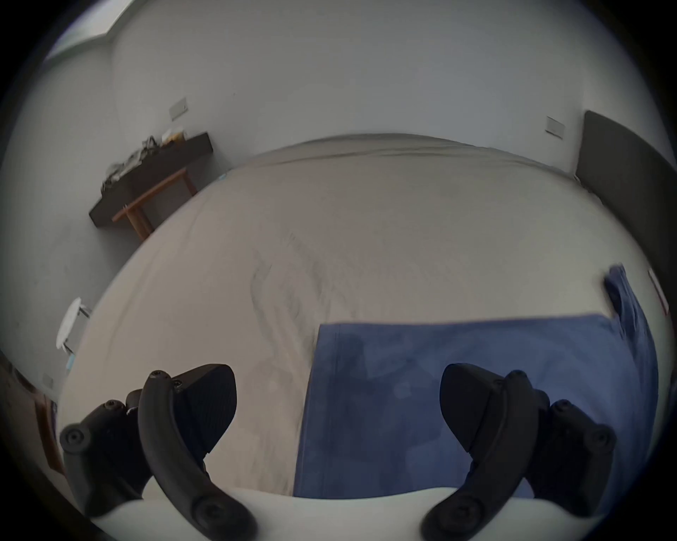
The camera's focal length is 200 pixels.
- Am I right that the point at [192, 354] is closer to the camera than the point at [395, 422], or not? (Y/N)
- N
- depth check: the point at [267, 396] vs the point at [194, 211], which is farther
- The point at [194, 211]
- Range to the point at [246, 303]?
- Around 225 millimeters
